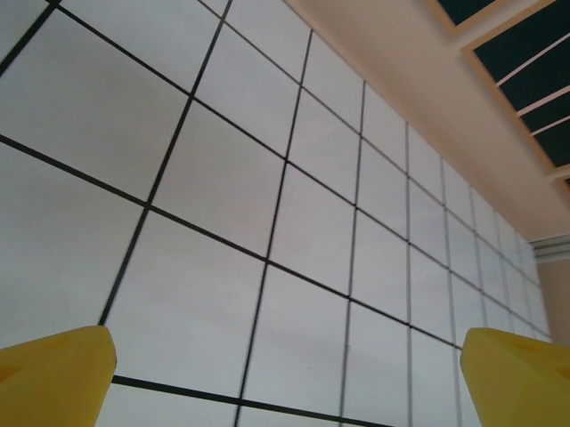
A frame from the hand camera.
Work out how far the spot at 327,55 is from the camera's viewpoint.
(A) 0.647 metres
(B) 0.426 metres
B
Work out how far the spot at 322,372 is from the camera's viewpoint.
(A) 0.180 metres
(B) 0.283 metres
B
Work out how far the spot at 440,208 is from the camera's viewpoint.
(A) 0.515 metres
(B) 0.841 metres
A
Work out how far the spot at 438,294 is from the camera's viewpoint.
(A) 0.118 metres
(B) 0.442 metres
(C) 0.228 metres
B
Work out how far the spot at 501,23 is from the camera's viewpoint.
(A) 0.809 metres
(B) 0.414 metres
B
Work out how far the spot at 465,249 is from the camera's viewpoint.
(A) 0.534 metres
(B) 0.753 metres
A
